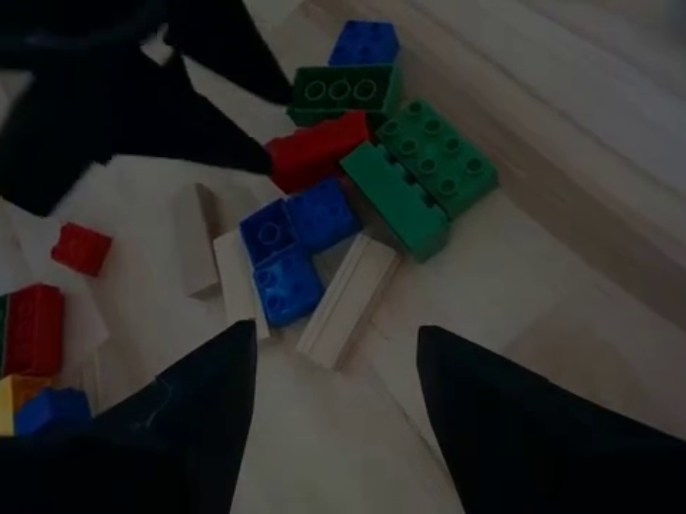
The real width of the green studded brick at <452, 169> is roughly 1.2 in.
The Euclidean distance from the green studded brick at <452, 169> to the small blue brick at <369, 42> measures 4.0 in.
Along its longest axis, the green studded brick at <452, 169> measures 2.6 in.
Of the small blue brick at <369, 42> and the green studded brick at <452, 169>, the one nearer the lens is the green studded brick.
